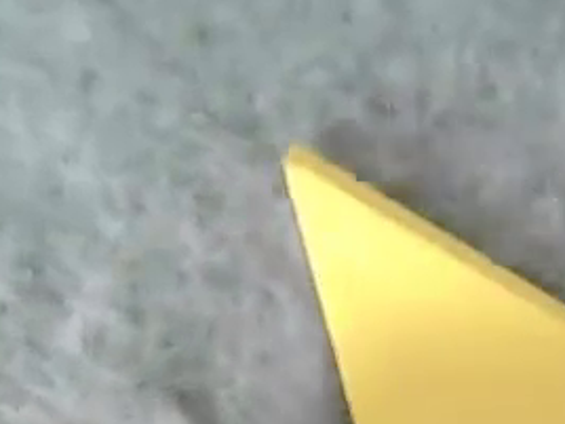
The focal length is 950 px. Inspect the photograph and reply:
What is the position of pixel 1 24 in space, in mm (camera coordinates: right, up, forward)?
(-27, 18, 104)

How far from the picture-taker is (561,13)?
0.096 metres

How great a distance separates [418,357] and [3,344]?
47mm

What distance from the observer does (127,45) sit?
102 mm

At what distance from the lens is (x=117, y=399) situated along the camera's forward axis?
113mm

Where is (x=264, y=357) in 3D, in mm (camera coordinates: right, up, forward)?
(-2, -17, 109)

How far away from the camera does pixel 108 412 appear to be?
0.113 meters

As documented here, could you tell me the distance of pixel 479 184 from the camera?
3.98 inches

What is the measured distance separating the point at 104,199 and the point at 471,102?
4.0cm

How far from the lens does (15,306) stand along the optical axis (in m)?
0.111

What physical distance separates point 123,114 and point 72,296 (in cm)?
2.1

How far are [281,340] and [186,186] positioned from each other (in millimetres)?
20

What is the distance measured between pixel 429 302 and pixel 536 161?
0.062 feet

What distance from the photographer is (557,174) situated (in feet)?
0.327

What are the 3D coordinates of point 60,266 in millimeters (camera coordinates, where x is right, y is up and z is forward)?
(-24, -6, 110)

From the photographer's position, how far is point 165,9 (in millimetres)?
101

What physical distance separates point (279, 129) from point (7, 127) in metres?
0.028

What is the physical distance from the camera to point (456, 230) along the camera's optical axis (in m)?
0.102
